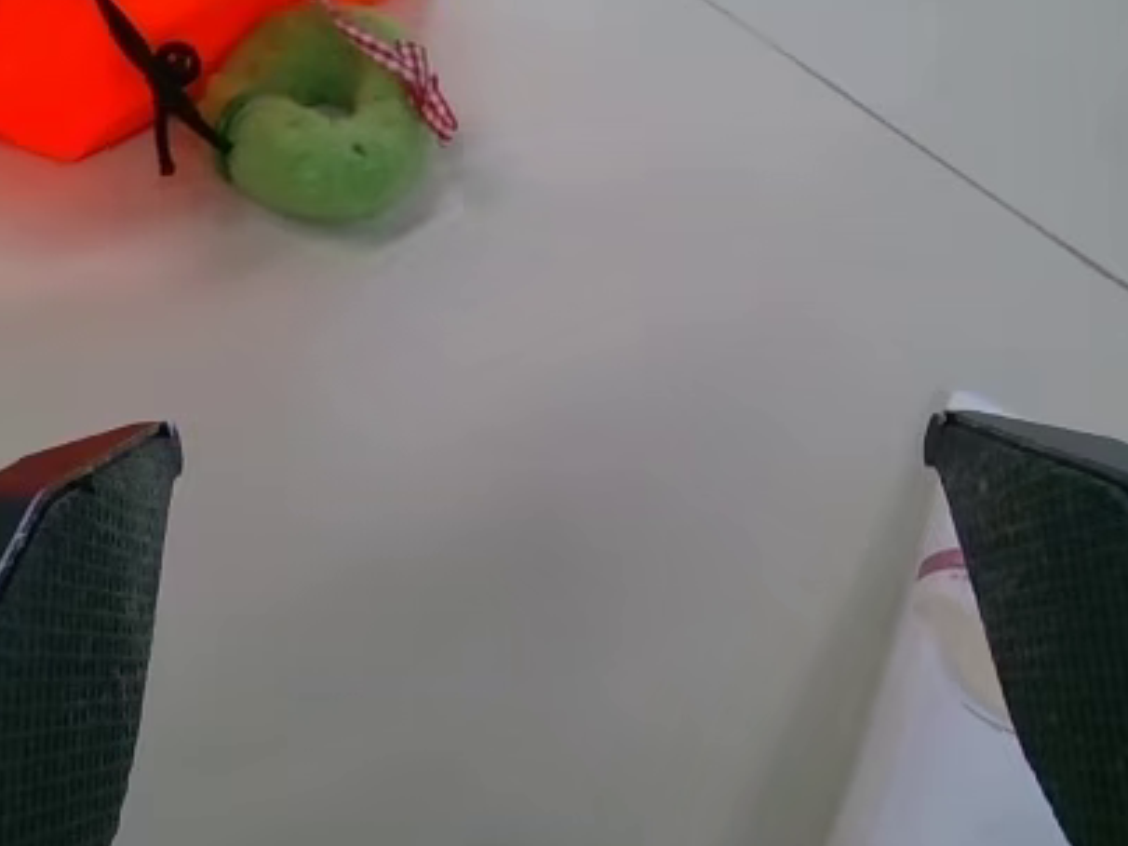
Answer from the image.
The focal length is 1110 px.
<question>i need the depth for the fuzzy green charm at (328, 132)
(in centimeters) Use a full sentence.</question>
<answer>From where the picture was taken, the fuzzy green charm at (328, 132) is about 26.0 cm away.</answer>
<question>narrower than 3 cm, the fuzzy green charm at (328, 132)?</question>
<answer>no</answer>
